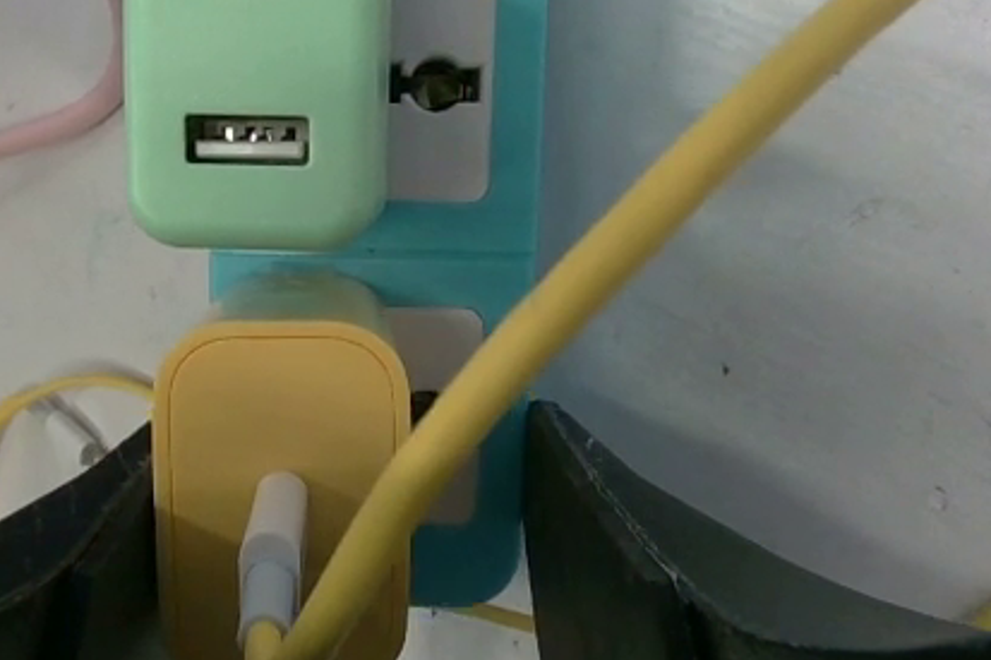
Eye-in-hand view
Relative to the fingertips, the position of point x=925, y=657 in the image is lower.
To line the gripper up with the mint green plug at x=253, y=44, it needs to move 0.5 inches left.
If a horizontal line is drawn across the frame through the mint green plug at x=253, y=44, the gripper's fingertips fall below it.
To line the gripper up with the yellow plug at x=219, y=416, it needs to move 0.6 inches left.
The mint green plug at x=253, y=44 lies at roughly 3.9 inches from the camera.
